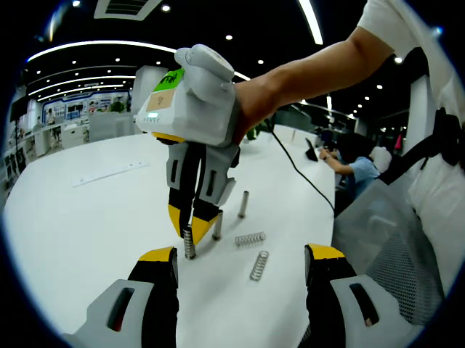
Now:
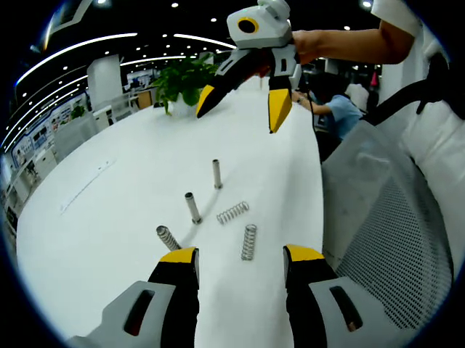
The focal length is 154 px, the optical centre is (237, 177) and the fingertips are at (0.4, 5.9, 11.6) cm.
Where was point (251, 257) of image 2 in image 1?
[259, 279]
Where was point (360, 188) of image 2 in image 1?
[368, 250]
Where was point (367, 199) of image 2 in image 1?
[372, 259]
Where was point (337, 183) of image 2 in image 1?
[346, 242]
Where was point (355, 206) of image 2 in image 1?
[360, 265]
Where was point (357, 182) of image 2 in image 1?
[367, 243]
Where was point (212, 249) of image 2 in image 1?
[225, 265]
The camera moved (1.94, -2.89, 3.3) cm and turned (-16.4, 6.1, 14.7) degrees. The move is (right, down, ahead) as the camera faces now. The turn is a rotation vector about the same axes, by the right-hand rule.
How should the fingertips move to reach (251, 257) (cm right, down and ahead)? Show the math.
Match in image 1: (259, 279)
Lens distortion: too large to triangulate
Depth ≈ 18.3 cm
Right of the camera ≈ 1.8 cm
Down from the camera ≈ 10.6 cm
Offset = (right, down, depth) − fingertips = (1.8, 10.6, 18.3) − (0.4, 5.9, 11.6) = (1.4, 4.7, 6.7) cm
Between the fingers? no
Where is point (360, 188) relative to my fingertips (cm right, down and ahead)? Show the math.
Match in image 1: (368, 250)
Lens distortion: too large to triangulate
Depth ≈ 21.4 cm
Right of the camera ≈ 22.1 cm
Down from the camera ≈ 2.1 cm
Offset = (right, down, depth) − fingertips = (22.1, 2.1, 21.4) − (0.4, 5.9, 11.6) = (21.7, -3.8, 9.8) cm
Between the fingers? no
